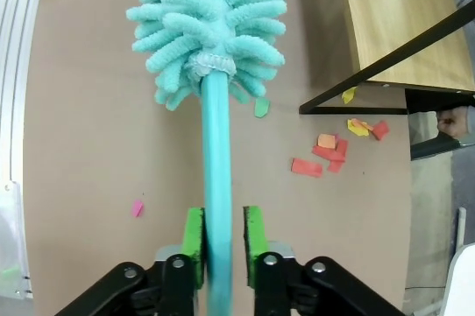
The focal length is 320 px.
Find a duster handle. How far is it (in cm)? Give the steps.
Location: (216, 169)
Edge pixels: (204, 200), (231, 200)
Apparent span = 231 - 204 = 27 px
Physical span ~ 1.1 cm
Depth = focal length * physical span / apparent span = 320 * 1.1 / 27 = 13.0 cm
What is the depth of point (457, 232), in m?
1.276
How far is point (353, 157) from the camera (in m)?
0.438
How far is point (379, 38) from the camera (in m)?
0.289
